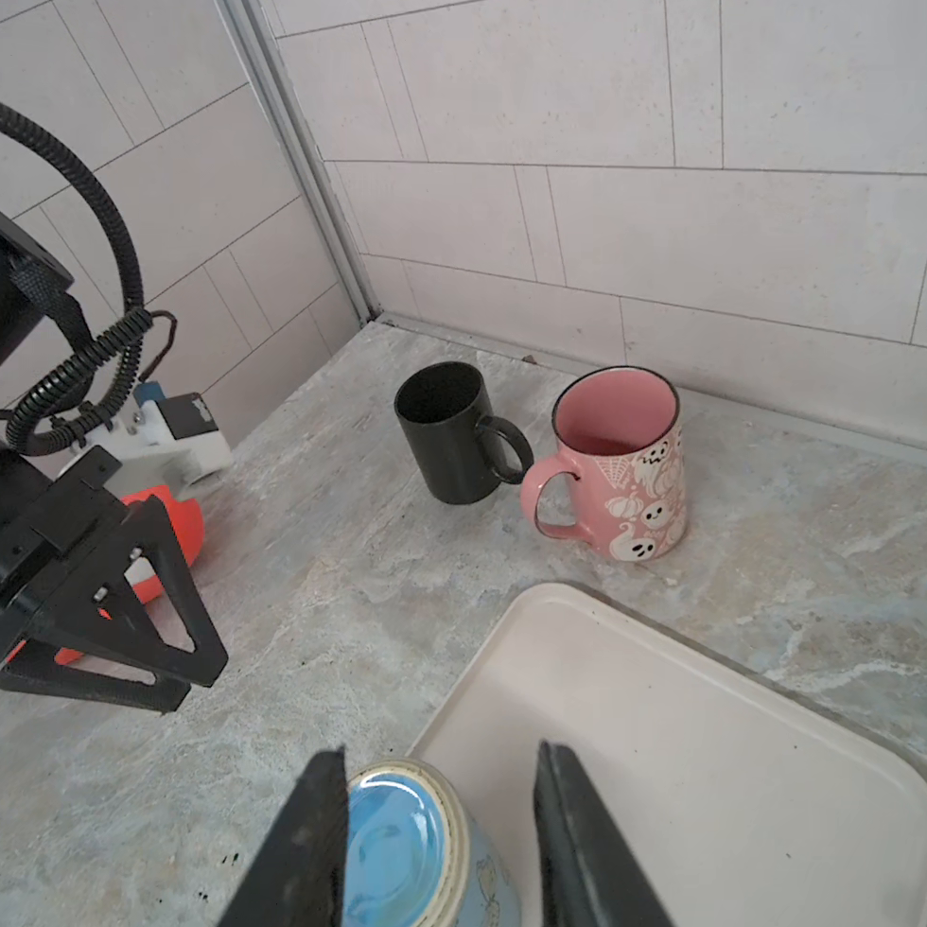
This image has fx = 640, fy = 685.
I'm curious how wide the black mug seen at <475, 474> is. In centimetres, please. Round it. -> ~8 cm
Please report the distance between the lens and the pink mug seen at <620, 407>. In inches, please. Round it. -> ~19 in
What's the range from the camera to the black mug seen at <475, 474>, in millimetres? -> ~574 mm
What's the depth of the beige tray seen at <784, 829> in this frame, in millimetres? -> ~355 mm
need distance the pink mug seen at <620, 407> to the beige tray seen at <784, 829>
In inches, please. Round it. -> ~10 in
